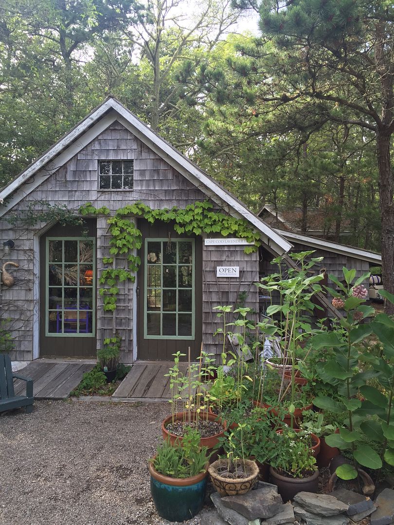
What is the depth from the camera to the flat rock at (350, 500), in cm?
261.1
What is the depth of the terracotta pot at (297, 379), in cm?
386.1
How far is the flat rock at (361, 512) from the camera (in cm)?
255.7
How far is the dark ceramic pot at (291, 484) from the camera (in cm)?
269.7
